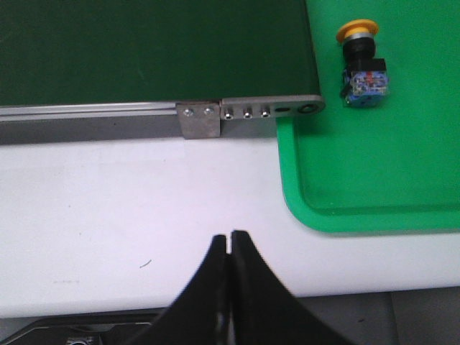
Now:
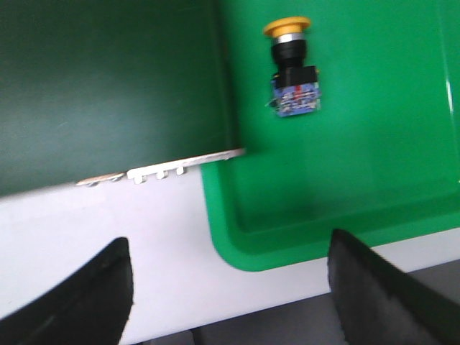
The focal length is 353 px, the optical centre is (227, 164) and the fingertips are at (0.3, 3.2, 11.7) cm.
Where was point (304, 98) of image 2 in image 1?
[375, 83]
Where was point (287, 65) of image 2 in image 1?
[358, 57]
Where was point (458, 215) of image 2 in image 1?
out of view
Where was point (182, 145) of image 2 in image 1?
[271, 84]
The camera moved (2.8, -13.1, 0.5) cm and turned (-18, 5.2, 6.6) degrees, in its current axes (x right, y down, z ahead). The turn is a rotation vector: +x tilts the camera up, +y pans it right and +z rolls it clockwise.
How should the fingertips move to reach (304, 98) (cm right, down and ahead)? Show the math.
In image 1: (375, 83)
Lens distortion: small
Corrected for the turn = (375, 83) rotated by (18, -5.2, -6.6) degrees = (338, -59)
Shift in y = -59 - 98 = -157 px
Pixels from centre = -59 - 164 = -223 px
Depth = (focal length * move down - pixels from centre * move ahead) / shift = (353 * (-13.1) - (-223) * 0.5) / (-157) = (-4624.3 - (-111.5)) / (-157) = -4512.8 / (-157) = 28.7 cm
Right of the camera = (x - centre x) * depth / focal length = (304 - 227) * 28.7 / 353 = 6.3 cm
Down from the camera = (y - centre y) * depth / focal length = (98 - 164) * 28.7 / 353 = -5.4 cm
From the fingertips = (right, down, depth) - fingertips = (6.3, -5.4, 28.7) - (0.3, 3.2, 11.7) = (6.0, -8.6, 17.0) cm
Between the fingers? no
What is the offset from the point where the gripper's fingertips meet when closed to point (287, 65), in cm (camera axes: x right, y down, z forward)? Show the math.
In image 1: (358, 57)
Lens distortion: small
Corrected for the turn = (358, 57) rotated by (18, -5.2, -6.6) degrees = (320, -92)
Shift in y = -92 - 65 = -157 px
Pixels from centre = -92 - 164 = -256 px
Depth = (focal length * move down - pixels from centre * move ahead) / shift = (353 * (-13.1) - (-256) * 0.5) / (-157) = (-4624.3 - (-128)) / (-157) = -4496.3 / (-157) = 28.6 cm
Right of the camera = (x - centre x) * depth / focal length = (287 - 227) * 28.6 / 353 = 4.9 cm
Down from the camera = (y - centre y) * depth / focal length = (65 - 164) * 28.6 / 353 = -8.0 cm
From the fingertips = (right, down, depth) - fingertips = (4.9, -8.0, 28.6) - (0.3, 3.2, 11.7) = (4.6, -11.2, 16.9) cm
Between the fingers? no
